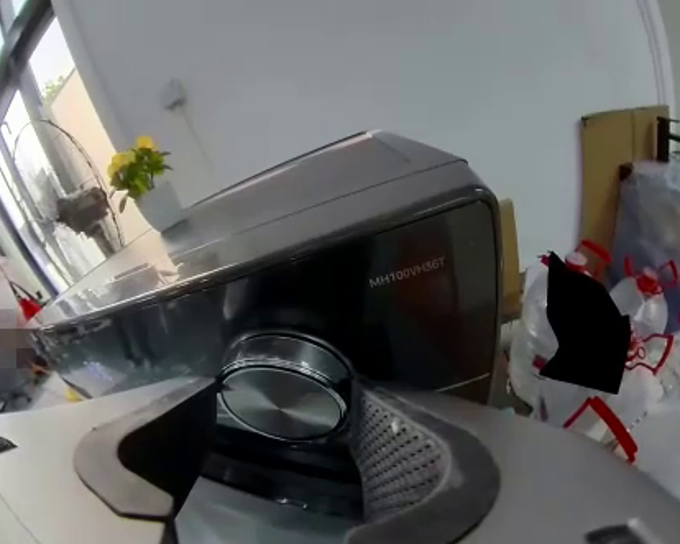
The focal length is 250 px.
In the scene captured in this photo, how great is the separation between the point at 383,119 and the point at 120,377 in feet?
2.801

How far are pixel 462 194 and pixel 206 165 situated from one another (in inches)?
36.88

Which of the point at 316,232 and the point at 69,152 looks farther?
the point at 69,152

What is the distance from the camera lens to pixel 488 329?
10.9 cm

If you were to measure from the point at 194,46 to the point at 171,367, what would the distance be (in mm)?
970

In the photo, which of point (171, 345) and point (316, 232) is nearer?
point (316, 232)

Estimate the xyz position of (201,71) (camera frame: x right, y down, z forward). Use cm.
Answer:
(-42.5, -67.3, 58.6)

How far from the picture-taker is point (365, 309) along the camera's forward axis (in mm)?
100

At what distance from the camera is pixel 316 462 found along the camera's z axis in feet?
0.619

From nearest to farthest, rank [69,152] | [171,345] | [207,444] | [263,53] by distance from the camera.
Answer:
[207,444], [171,345], [263,53], [69,152]

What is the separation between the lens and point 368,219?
3.50 inches

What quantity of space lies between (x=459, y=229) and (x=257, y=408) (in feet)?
0.355

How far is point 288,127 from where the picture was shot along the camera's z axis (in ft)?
2.342

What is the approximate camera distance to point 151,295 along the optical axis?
108 mm

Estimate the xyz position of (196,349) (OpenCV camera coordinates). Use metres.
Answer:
(-0.078, 0.045, 0.120)

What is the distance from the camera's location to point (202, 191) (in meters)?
0.824

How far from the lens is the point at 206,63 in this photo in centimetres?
57.3

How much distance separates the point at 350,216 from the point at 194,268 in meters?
0.080

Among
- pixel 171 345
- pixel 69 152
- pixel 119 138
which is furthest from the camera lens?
pixel 69 152

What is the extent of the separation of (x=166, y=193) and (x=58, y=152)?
1.770m

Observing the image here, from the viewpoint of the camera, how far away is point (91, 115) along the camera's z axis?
2.590ft

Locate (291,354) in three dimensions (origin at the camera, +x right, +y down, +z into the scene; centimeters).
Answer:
(-1.8, 3.3, 9.4)

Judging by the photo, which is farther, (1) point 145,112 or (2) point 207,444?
(1) point 145,112
